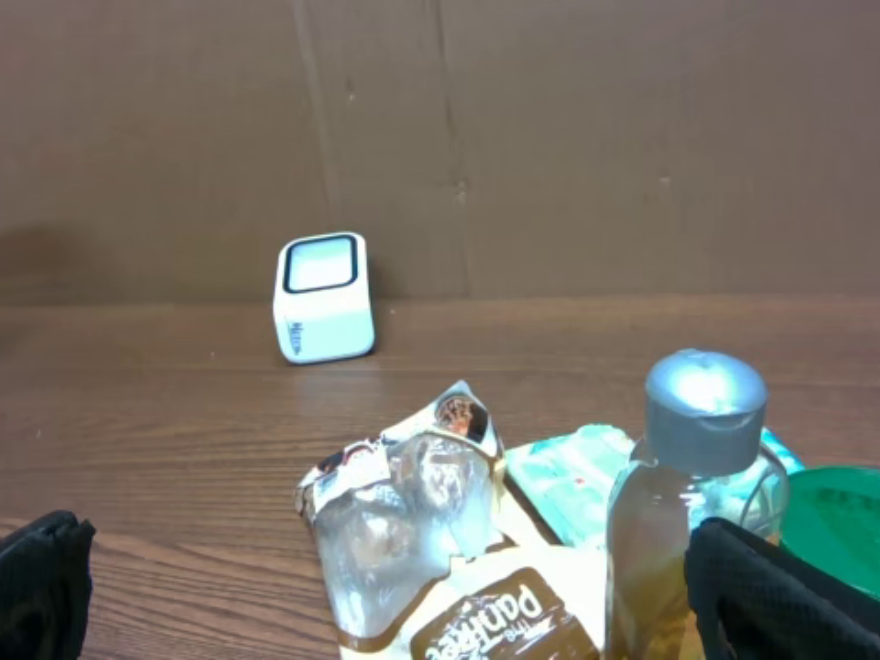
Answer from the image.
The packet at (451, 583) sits 272 mm from the camera.
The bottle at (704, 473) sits 170 mm from the camera.
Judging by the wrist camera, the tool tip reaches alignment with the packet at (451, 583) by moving down.
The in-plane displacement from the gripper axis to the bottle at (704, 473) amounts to 86 mm to the right and 38 mm down.
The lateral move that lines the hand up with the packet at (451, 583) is 21 mm to the right.
